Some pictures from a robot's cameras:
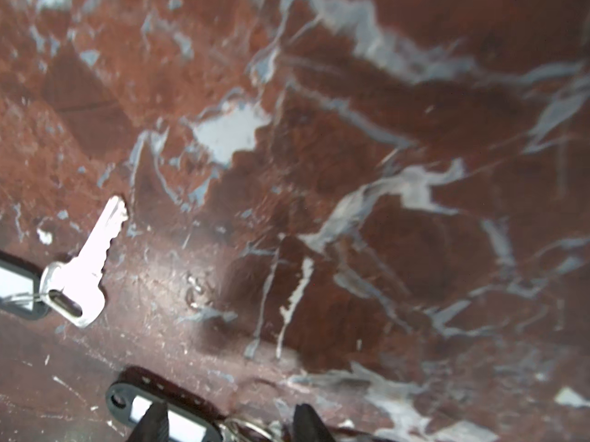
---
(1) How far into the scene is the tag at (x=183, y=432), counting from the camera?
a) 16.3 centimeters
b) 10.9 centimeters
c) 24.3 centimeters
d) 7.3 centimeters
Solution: b
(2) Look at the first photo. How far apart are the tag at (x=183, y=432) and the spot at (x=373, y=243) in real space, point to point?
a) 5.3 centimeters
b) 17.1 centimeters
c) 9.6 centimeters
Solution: c
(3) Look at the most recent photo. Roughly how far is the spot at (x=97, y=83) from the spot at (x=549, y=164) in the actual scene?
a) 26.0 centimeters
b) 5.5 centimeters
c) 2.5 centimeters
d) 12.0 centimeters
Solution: d
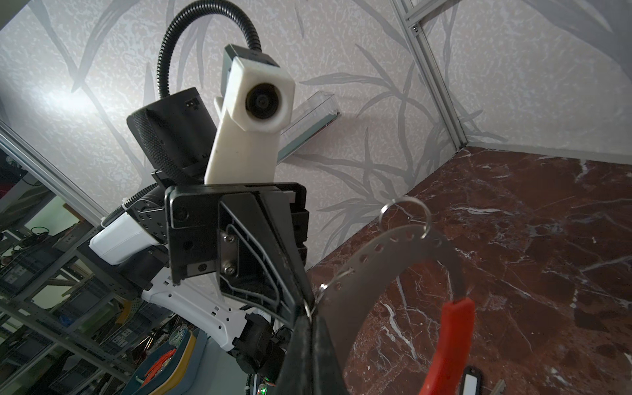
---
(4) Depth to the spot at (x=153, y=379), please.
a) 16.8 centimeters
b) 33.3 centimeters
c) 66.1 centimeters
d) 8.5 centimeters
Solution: c
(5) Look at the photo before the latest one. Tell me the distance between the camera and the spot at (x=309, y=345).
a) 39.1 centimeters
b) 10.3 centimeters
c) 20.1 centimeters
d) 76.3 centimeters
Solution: b
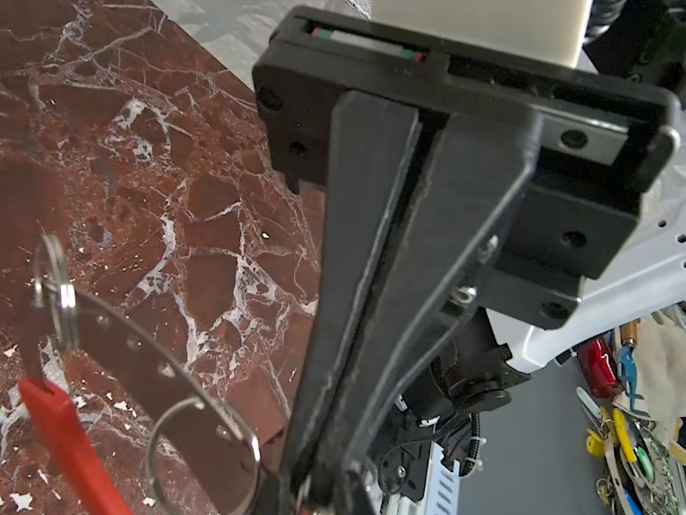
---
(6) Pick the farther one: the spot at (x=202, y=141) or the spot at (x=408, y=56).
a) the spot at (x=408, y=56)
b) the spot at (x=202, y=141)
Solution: b
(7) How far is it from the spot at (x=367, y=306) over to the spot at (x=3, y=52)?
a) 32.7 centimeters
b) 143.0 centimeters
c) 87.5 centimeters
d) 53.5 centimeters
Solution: d
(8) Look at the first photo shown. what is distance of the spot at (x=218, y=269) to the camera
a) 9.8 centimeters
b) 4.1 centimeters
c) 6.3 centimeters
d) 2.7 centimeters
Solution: a
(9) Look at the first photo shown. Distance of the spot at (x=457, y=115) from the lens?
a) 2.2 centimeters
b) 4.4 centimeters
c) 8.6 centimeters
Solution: c
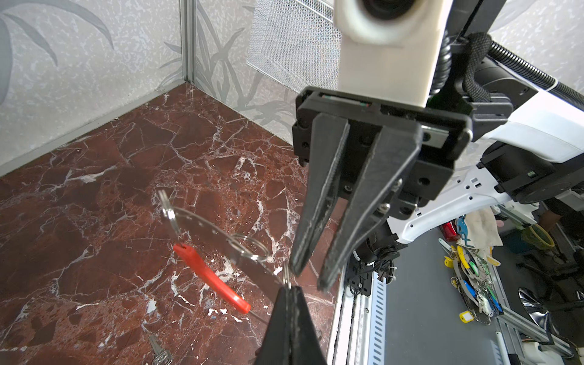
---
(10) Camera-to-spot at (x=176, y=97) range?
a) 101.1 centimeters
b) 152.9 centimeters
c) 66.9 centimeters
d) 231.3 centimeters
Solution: c
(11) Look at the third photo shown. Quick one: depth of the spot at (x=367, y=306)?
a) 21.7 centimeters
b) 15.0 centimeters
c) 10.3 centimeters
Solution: c
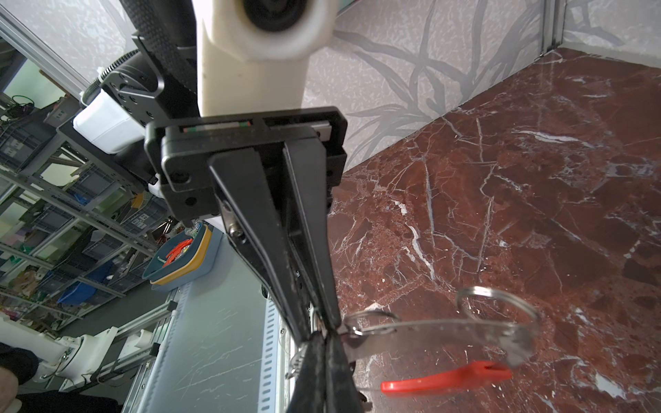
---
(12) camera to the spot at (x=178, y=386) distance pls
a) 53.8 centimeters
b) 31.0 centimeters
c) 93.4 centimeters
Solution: a
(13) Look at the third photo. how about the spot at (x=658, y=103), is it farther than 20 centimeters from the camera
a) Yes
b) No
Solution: b
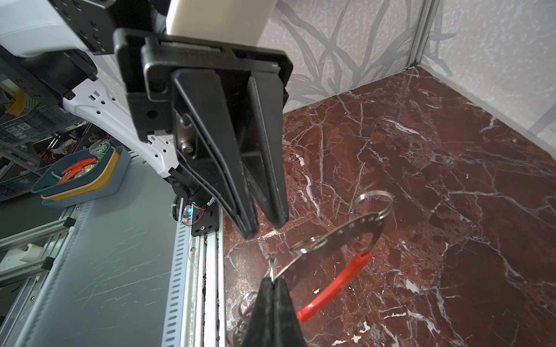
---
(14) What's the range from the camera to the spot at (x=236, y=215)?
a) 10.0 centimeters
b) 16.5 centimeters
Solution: a
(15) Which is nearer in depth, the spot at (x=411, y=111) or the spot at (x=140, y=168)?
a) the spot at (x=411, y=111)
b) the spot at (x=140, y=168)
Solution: a
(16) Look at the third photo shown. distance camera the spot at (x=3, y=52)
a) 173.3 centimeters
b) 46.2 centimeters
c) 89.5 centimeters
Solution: b
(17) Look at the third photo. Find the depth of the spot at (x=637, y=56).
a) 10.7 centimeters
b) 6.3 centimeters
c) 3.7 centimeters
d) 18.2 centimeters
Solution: d
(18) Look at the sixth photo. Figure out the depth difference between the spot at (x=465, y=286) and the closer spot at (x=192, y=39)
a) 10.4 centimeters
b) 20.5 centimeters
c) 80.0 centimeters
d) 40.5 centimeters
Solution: b
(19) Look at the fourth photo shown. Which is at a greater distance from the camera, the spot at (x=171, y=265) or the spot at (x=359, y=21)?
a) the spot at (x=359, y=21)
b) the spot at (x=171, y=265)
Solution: b
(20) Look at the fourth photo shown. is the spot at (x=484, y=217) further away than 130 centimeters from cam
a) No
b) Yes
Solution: a
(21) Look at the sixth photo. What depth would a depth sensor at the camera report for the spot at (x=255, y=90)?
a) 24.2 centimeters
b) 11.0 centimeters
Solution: b
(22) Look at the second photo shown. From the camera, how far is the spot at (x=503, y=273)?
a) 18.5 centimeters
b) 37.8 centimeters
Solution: b
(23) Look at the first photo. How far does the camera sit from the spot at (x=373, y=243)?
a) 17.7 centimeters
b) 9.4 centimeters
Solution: b
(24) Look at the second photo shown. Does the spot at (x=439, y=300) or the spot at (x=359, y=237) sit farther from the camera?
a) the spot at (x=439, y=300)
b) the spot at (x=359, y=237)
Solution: b
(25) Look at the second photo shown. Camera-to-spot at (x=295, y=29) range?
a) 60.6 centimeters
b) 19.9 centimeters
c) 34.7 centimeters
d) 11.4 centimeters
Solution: a
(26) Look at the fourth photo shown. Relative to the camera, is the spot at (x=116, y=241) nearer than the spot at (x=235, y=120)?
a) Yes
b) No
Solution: a
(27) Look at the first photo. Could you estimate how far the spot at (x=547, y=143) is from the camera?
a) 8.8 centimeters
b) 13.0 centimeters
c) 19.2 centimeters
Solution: a
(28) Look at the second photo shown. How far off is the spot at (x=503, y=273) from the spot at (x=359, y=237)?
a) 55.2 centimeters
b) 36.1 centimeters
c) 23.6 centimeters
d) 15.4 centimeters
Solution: b
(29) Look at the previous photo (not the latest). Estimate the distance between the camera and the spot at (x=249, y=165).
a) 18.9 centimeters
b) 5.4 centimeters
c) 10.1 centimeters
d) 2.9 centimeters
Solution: c
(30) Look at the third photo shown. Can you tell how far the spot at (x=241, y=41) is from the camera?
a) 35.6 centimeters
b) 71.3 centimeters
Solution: b
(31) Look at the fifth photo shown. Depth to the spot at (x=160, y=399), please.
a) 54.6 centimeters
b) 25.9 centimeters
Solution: a
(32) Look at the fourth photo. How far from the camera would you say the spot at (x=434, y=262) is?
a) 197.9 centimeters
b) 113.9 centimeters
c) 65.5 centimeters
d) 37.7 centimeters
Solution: c
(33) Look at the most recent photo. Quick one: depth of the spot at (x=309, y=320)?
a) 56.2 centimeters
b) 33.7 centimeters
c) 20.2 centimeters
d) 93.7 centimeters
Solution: b
